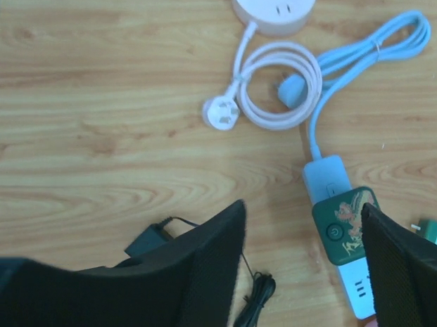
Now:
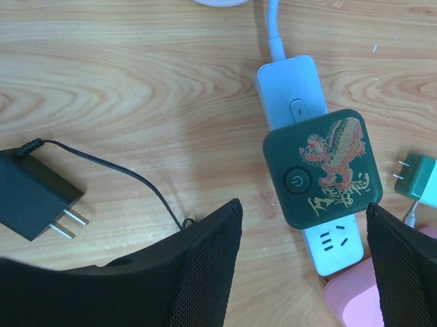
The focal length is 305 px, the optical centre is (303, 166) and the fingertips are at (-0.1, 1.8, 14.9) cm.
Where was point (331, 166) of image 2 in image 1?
[355, 221]
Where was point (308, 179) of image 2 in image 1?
[341, 231]
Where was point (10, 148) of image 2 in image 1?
[154, 223]
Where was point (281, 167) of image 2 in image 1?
[323, 223]
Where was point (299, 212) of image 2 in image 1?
[336, 252]
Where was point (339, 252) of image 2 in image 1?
[370, 298]
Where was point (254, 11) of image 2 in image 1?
[299, 130]
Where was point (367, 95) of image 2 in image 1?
[381, 178]
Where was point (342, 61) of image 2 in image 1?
[360, 156]
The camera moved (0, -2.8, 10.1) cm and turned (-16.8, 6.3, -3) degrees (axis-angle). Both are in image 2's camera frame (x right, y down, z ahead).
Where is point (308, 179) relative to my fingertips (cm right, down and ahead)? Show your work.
Match in image 1: (341, 231)
Lens distortion: small
Corrected for the turn = (341, 231) rotated by (16.8, -6.3, 3) degrees = (306, 141)
Disparity in y = 141 − 179 = -38 px
Pixels from centre = 141 − 166 = -25 px
Depth = (focal length × move down − pixels from centre × move ahead) ÷ disparity = (305 × (-2.8) − (-25) × 10.1) ÷ (-38) = (-854 − (-252.5)) ÷ (-38) = -601.5 ÷ (-38) = 15.8 cm
Right of the camera = (x − centre x) × depth ÷ focal length = (308 − 303) × 15.8 ÷ 305 = 0.3 cm
Down from the camera = (y − centre y) × depth ÷ focal length = (179 − 166) × 15.8 ÷ 305 = 0.7 cm
From the fingertips = (right, down, depth) − fingertips = (0.3, 0.7, 15.8) − (-0.1, 1.8, 14.9) = (0.4, -1.1, 0.9) cm
Between the fingers? maybe
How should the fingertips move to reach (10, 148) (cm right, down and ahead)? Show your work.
Match in image 1: (154, 223)
Lens distortion: small
Corrected for the turn = (154, 223) rotated by (16.8, -6.3, 3) degrees = (111, 124)
Disparity in x = 111 − 10 = 101 px
Pixels from centre = 111 − 303 = -192 px
Depth = (focal length × move right − pixels from centre × move ahead) ÷ disparity = (305 × 0 − (-192) × 10.1) ÷ 101 = (0 − (-1939.2)) ÷ 101 = 1939.2 ÷ 101 = 19.2 cm
Right of the camera ≈ -18.8 cm
Down from the camera ≈ -1.2 cm
From the fingertips = (right, down, depth) − fingertips = (-18.8, -1.2, 19.2) − (-0.1, 1.8, 14.9) = (-18.7, -3.0, 4.3) cm
Between the fingers? no
